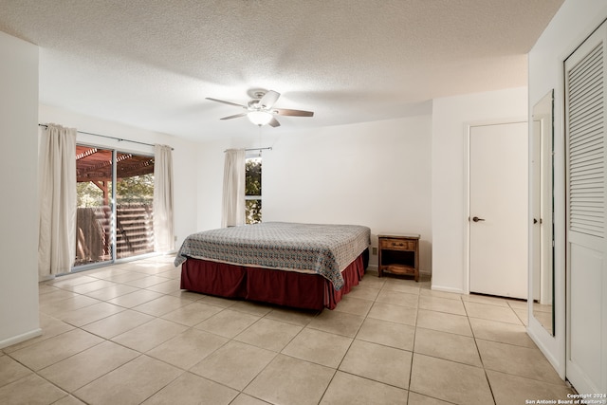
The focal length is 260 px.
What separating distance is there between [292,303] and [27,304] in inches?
87.9

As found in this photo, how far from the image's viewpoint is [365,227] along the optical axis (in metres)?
4.20

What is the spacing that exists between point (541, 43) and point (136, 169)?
19.4 feet

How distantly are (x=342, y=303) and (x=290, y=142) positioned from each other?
3.22 meters

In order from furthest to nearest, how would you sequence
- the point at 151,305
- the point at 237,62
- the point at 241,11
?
the point at 151,305 → the point at 237,62 → the point at 241,11

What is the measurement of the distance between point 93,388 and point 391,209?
12.9 feet

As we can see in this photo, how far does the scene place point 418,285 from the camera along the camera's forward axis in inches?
138

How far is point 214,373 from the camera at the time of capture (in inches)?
67.4

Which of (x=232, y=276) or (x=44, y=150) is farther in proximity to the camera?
(x=44, y=150)

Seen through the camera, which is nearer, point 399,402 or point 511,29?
point 399,402

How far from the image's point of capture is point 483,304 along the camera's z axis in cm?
283

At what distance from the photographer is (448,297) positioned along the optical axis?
3.05m

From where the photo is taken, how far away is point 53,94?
3184 millimetres

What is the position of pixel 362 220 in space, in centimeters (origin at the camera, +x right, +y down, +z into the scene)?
(101, 31, 442)

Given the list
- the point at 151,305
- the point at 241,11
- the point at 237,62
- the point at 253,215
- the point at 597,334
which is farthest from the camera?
the point at 253,215

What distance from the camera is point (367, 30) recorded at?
196 centimetres

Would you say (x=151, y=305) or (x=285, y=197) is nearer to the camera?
(x=151, y=305)

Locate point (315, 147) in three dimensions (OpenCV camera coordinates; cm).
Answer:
(22, -103, 482)

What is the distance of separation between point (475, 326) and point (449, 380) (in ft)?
3.13

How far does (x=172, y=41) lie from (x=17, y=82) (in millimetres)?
1281

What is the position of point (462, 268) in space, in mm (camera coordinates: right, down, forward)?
(1939, 811, 3158)

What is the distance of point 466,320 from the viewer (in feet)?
8.11

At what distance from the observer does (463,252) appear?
3146mm
